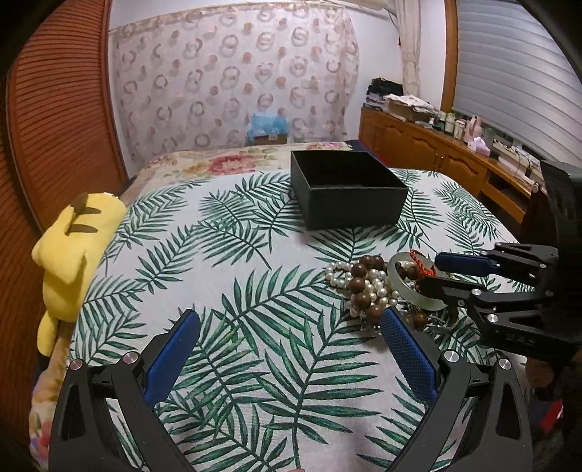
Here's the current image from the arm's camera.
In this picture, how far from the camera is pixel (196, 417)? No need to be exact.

0.11 meters

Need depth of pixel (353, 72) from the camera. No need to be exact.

1.64 meters

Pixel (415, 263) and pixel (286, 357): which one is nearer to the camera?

Pixel (286, 357)

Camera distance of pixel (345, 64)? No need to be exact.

1.57 meters

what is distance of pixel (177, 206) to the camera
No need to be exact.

0.31 meters

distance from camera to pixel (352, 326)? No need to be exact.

0.17 meters

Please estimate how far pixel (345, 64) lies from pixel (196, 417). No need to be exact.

2.46 meters

